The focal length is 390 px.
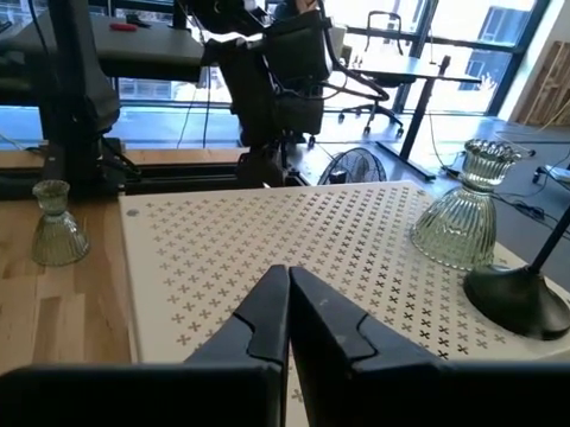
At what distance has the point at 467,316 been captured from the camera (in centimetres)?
26.6

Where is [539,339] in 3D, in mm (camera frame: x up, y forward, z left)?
(-81, 258, -163)

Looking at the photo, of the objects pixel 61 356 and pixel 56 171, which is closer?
pixel 61 356

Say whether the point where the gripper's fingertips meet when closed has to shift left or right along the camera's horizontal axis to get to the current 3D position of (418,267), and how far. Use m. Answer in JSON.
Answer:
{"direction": "right", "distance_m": 0.100}

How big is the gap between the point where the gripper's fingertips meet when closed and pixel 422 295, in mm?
194

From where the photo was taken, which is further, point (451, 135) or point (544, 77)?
point (544, 77)

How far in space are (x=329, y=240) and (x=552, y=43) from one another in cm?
551.8

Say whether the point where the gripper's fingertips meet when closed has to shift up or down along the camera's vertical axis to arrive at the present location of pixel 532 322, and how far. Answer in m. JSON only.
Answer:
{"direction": "down", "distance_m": 0.051}

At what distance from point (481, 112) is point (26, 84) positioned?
5.172 meters

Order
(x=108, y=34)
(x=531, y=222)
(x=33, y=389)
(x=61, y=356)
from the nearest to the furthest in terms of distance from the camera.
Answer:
1. (x=33, y=389)
2. (x=61, y=356)
3. (x=108, y=34)
4. (x=531, y=222)

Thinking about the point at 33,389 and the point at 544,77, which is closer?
the point at 33,389

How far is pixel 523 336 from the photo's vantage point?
258mm

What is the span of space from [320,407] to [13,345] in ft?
1.272

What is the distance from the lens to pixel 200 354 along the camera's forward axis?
0.196 feet

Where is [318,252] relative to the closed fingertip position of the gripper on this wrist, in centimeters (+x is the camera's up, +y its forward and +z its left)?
(-1.1, 19.0, -2.3)

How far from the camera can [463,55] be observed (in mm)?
4415

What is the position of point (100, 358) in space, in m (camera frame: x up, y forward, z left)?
(-0.138, 0.352, 0.176)

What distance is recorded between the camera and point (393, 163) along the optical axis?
129.49 inches

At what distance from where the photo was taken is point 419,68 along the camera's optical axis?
2.741 metres

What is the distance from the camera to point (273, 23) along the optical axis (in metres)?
0.426

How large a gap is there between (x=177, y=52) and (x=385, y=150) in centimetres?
282.5

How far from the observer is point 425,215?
33.7cm

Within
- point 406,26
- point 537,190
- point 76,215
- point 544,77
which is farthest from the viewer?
point 544,77

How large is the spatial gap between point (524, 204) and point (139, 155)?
302.2 cm

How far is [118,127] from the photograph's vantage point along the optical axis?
9.779 ft

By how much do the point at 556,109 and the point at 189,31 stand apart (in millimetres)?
5332

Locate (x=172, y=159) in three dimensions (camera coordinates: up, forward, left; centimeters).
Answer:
(10.5, 73.6, 21.9)
